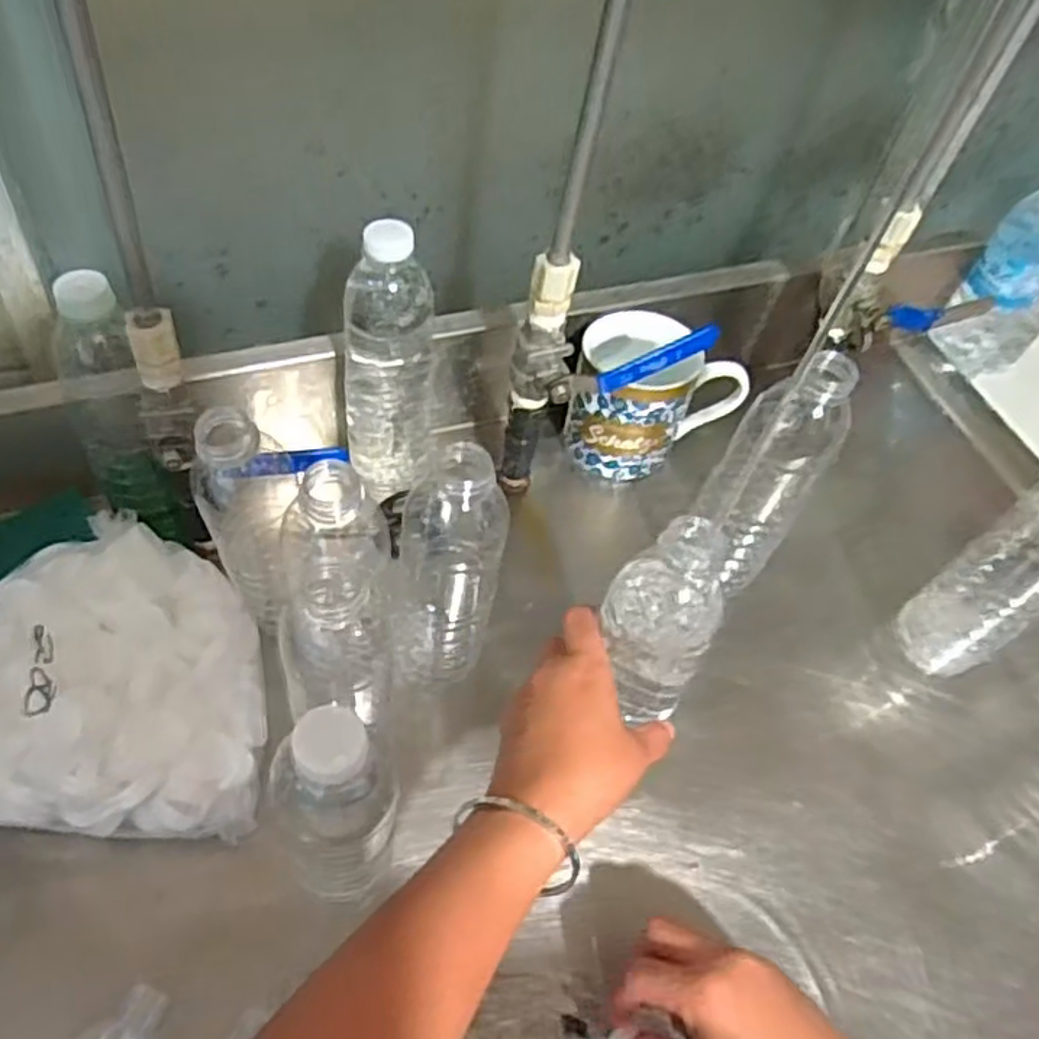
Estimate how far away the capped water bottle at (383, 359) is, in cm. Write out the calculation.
Endpoints: (389, 217), (389, 500)
Physical size ≈ 19.8 cm
Size in the image = 500 − 217 = 283 px
Focal length ≈ 840 px
Distance = focal length × physical size ÷ size in the image = 840 × 19.8 ÷ 283 = 58.8 cm
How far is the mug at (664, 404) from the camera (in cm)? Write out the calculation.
Endpoints: (570, 399), (747, 399)
Physical size ≈ 13.9 cm
Size in the image = 747 − 570 = 177 px
Distance = focal length × physical size ÷ size in the image = 840 × 13.9 ÷ 177 = 66.0 cm
